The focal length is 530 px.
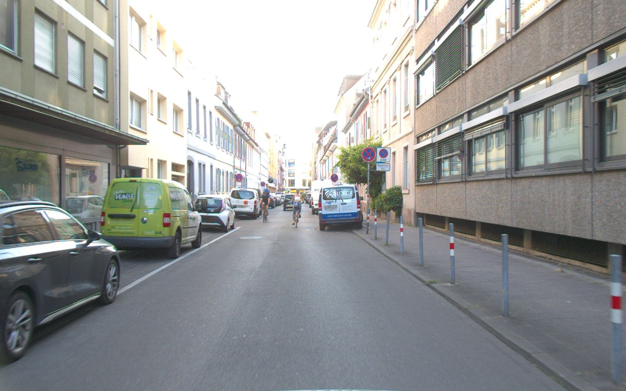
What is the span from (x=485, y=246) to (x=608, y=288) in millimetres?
6051

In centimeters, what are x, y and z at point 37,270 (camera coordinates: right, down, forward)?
(-276, 71, 536)

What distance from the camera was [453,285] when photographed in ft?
27.8

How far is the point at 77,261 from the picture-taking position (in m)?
6.22

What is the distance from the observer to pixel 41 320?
542 cm

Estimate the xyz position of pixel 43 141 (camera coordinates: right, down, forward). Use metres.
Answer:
(-6.90, -1.31, 13.66)

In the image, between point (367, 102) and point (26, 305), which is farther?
point (367, 102)

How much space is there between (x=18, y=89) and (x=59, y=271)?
8.58 meters

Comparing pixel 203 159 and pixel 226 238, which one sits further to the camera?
pixel 203 159

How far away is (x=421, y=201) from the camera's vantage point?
21.7 m

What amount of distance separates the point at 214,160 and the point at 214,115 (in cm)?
334

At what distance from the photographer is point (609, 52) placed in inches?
335

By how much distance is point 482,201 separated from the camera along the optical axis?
566 inches

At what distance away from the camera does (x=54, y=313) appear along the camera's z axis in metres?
5.69

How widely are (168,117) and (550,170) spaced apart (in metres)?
19.8

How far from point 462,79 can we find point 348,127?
127 ft

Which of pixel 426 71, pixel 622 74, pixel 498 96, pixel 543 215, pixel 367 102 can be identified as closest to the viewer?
pixel 622 74

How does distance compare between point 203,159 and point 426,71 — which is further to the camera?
point 203,159

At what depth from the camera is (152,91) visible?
23511 mm

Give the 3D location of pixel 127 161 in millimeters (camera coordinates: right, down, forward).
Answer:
(-6742, -1180, 19410)

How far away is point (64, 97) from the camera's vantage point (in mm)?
15016

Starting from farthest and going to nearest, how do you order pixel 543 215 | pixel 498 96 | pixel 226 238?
pixel 226 238 > pixel 498 96 > pixel 543 215

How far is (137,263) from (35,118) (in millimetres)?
4314
